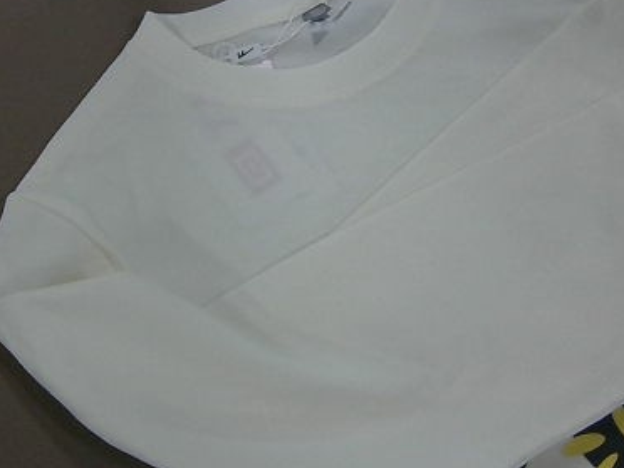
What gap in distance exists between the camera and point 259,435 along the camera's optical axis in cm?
35.6

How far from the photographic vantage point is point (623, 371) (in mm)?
382

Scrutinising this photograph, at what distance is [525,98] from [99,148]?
0.234m

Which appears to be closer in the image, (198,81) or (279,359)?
(279,359)

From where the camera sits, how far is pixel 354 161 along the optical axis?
1.359 feet

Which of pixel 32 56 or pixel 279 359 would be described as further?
pixel 32 56

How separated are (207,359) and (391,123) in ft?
0.529

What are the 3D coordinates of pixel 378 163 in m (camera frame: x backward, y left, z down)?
(-0.415, -0.035, -0.037)

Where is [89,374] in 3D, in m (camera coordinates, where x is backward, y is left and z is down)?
(-0.359, 0.103, 0.065)

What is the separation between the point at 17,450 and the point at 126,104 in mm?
183

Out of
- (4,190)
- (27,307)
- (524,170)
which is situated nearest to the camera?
(27,307)

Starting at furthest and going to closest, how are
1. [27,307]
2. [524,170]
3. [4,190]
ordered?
1. [524,170]
2. [4,190]
3. [27,307]

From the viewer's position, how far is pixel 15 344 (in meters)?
0.360

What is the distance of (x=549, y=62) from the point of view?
450 mm

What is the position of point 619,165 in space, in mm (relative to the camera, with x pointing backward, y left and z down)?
(-428, -162, -37)

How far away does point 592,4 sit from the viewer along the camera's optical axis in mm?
468

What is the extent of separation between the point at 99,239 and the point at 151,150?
0.183 ft

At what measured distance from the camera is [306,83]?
430 mm

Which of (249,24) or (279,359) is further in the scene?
(249,24)

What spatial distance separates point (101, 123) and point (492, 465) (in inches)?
10.03

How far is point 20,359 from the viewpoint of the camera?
14.07 inches

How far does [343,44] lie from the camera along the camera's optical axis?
1.448ft

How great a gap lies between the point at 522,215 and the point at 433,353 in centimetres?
8.9
